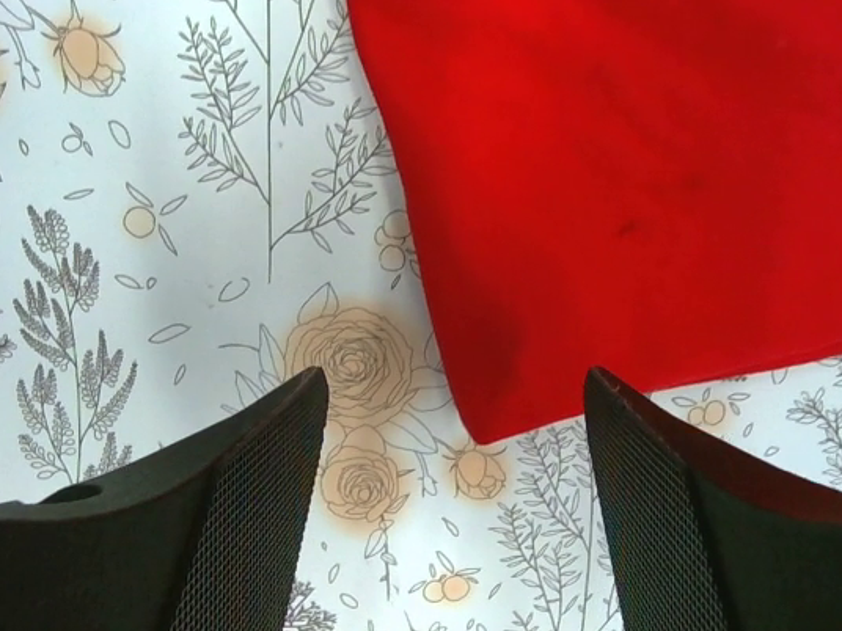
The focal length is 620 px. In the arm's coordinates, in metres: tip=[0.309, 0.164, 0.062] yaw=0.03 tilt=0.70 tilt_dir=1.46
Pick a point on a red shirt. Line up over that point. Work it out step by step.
Red shirt: at (663, 138)
Spot straight below the gripper: (440, 338)
Gap right in the image ~ 0.067 m
Gap up in the image ~ 0.060 m
Image right, in the arm's axes = (cos(yaw), sin(yaw)) = (cos(0.03), sin(0.03)) = (1.000, 0.030)
Image up, in the arm's axes = (-sin(yaw), cos(yaw)) = (-0.030, 1.000)
Move = gap right * image right + gap up * image up = 0.067 * (1.000, 0.030) + 0.060 * (-0.030, 1.000) = (0.065, 0.062) m
Goal = tip + move = (0.309, 0.164) + (0.065, 0.062) = (0.374, 0.226) m
Length of the move = sqrt(0.065**2 + 0.062**2) = 0.090 m
Lined up before moving (within 0.02 m)? 0.090 >= 0.02, so no
